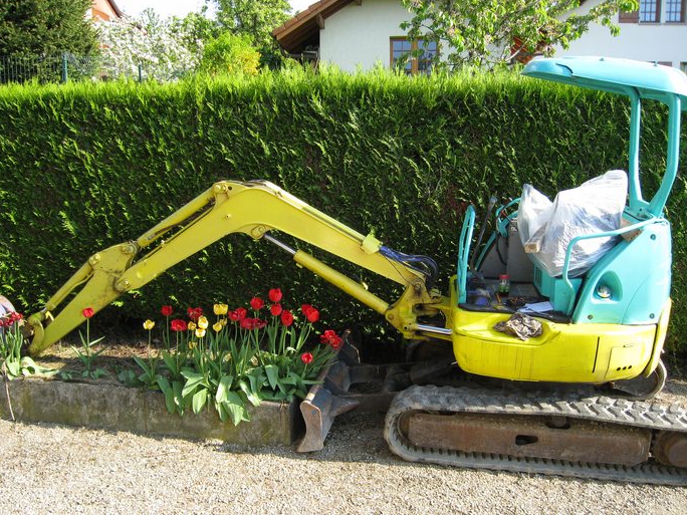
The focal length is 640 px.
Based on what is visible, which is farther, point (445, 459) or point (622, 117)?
point (622, 117)

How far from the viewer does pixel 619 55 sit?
21.0m

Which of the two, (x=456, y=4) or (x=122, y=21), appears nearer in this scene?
(x=456, y=4)

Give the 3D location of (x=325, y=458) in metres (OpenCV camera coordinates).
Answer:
(-0.12, 1.32, 4.20)

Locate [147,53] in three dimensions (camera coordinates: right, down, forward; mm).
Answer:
(-6215, -6454, 19999)

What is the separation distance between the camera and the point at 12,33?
1390cm

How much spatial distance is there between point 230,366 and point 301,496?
1188mm

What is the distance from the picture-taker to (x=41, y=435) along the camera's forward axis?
4452 millimetres

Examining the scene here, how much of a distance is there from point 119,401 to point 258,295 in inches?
72.1

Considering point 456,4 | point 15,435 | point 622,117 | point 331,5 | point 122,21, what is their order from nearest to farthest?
point 15,435
point 622,117
point 456,4
point 331,5
point 122,21

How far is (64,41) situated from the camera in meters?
14.7

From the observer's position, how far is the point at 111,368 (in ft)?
16.7

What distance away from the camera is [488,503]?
372 cm

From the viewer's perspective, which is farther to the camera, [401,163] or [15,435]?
[401,163]

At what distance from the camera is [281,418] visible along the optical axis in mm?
4292

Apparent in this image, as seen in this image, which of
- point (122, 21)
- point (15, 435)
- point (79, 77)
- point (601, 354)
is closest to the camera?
point (601, 354)

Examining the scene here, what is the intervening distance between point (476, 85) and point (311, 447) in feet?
10.6

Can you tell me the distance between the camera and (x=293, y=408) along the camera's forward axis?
4345 mm

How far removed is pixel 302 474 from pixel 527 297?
184 cm

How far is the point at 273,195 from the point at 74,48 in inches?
514

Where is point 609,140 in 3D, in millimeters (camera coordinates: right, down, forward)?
(2193, -971, 5336)

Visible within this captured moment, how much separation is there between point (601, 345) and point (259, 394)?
7.27 ft

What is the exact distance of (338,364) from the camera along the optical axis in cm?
491
